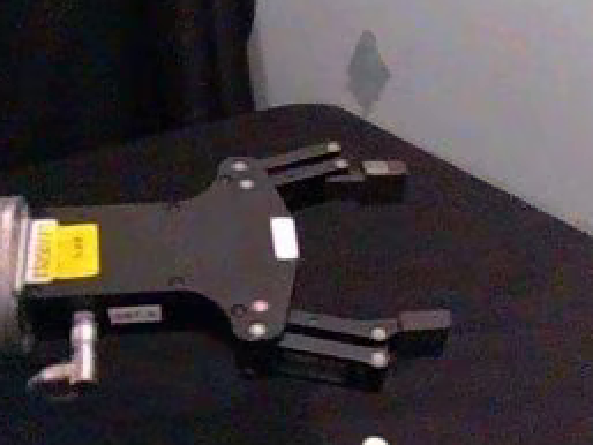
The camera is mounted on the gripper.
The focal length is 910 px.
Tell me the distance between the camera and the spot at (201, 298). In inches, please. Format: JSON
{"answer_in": 12.5}

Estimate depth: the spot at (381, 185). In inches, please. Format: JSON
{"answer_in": 14.4}

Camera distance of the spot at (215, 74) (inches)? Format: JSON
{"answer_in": 37.4}

